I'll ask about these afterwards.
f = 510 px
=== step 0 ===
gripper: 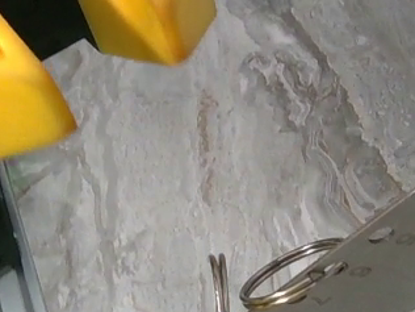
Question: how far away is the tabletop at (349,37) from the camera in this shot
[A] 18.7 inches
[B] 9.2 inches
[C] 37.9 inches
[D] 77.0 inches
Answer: A

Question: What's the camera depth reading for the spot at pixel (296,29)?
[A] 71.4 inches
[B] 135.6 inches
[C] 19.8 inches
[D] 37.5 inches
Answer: C

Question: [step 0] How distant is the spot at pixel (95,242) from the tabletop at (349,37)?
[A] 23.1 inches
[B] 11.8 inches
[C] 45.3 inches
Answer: B

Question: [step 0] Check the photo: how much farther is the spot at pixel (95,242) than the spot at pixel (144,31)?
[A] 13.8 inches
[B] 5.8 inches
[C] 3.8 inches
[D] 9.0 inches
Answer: A

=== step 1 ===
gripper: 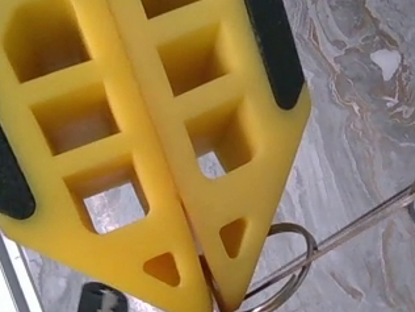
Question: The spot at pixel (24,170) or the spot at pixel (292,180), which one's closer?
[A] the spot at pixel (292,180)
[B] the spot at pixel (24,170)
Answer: B

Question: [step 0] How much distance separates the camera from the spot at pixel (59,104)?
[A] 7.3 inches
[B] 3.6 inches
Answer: B

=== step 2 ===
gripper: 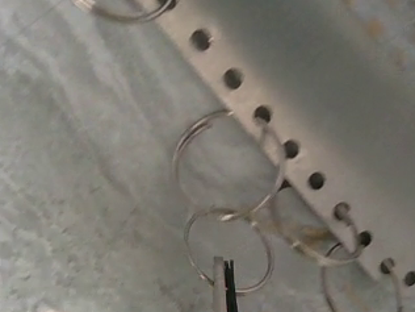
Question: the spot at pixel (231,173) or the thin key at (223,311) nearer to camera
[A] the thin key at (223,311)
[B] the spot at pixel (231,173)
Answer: A

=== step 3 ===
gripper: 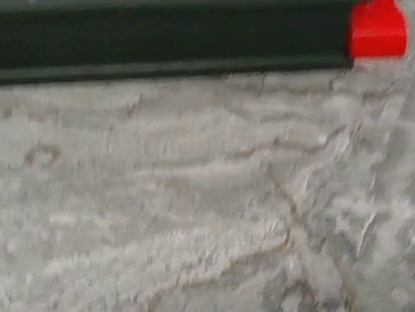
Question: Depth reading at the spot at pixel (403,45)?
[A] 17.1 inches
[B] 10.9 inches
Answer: B

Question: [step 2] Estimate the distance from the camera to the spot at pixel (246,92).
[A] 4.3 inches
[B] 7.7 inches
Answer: A

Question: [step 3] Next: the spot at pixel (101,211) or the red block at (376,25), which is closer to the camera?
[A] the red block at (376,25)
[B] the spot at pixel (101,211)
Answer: B

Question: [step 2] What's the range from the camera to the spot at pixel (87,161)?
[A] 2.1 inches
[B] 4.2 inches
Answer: B

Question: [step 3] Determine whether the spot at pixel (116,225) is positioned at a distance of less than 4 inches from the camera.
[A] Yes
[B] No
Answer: B

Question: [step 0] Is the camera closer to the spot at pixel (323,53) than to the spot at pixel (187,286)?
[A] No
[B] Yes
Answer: A

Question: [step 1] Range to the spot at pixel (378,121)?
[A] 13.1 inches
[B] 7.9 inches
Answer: A

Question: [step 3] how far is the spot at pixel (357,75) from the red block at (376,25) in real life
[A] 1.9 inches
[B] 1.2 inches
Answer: B

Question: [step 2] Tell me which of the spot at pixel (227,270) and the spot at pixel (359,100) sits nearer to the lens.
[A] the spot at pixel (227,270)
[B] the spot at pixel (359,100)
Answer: A

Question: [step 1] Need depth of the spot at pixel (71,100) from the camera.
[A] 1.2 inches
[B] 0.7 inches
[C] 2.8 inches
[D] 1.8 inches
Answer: C

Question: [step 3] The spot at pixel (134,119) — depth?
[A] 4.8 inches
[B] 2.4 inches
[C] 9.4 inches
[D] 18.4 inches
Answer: C

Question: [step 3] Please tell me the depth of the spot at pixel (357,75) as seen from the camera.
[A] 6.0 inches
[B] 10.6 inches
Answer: B

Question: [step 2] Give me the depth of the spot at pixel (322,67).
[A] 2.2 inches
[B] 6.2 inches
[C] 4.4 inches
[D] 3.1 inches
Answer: C

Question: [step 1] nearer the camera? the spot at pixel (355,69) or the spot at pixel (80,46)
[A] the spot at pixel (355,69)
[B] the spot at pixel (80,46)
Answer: B

